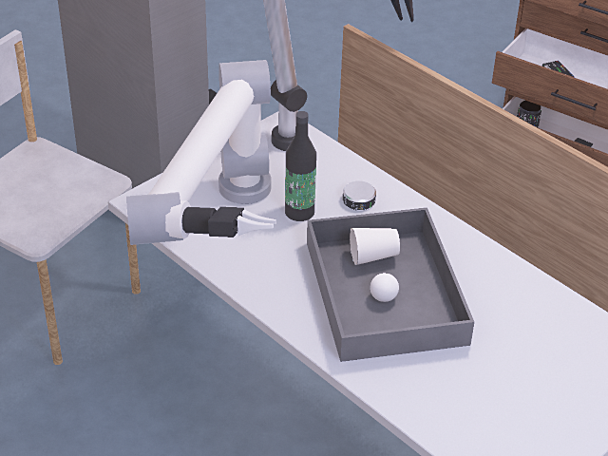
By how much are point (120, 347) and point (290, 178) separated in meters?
1.109

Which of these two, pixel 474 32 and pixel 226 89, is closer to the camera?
pixel 226 89

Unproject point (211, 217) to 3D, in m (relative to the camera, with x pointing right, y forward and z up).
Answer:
(-0.193, 2.503, 0.023)

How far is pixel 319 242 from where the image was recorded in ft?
9.692

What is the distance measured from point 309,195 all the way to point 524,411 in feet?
2.542

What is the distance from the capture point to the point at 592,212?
3.026 metres

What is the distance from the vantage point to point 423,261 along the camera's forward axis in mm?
2912

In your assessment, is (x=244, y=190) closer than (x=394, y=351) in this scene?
No

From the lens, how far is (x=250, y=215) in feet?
8.262

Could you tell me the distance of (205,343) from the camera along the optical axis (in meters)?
3.793

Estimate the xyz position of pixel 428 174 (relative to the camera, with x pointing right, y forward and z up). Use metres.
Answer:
(0.356, 3.432, 0.153)

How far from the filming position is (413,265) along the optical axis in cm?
290.1

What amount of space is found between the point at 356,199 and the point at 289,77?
1.189ft

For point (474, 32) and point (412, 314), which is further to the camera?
point (474, 32)

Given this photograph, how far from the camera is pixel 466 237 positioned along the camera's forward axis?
2989 mm

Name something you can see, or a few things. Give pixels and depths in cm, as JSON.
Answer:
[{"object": "ball", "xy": [384, 287], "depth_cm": 275.9}, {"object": "cup", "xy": [373, 244], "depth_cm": 284.8}]

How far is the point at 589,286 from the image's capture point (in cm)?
315.4

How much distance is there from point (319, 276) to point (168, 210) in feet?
1.522
